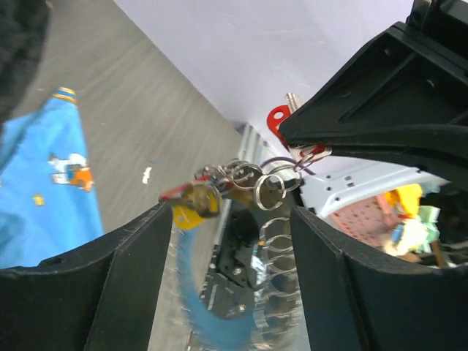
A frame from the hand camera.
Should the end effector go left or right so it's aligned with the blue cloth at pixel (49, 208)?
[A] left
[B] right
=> [A] left
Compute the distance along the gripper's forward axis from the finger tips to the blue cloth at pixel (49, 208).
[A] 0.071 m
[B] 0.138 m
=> [A] 0.071 m
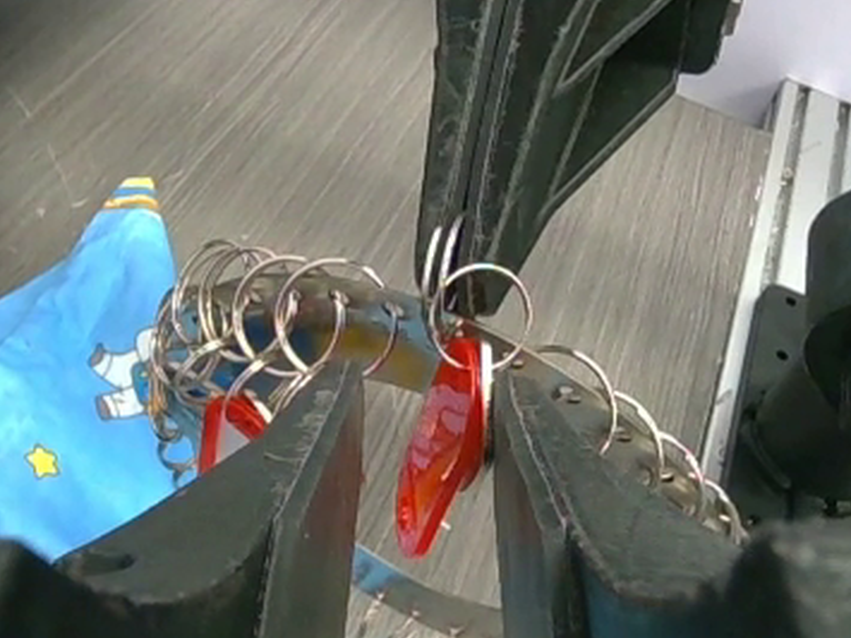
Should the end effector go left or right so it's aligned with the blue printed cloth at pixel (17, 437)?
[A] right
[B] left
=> [B] left
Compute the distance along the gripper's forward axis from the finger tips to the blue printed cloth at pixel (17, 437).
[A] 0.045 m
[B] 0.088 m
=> [B] 0.088 m
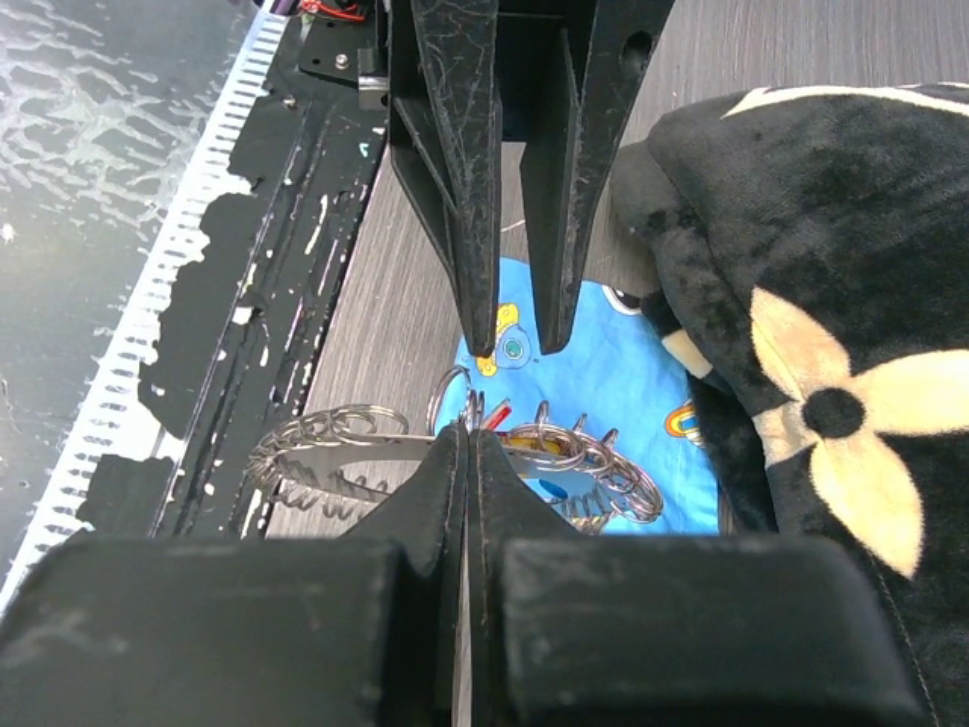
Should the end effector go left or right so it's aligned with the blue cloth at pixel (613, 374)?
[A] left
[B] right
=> [B] right
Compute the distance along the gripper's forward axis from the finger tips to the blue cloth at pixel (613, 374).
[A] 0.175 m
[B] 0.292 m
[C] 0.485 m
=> [A] 0.175 m
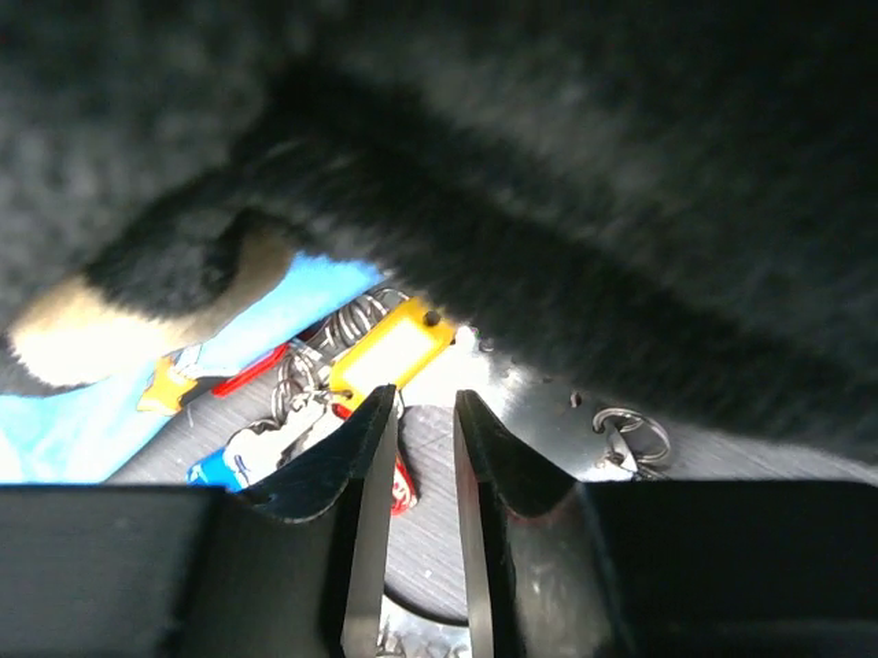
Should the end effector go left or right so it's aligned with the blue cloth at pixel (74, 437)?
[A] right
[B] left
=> [B] left
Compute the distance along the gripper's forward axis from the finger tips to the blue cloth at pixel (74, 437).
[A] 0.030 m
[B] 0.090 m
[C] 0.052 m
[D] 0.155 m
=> [A] 0.030 m
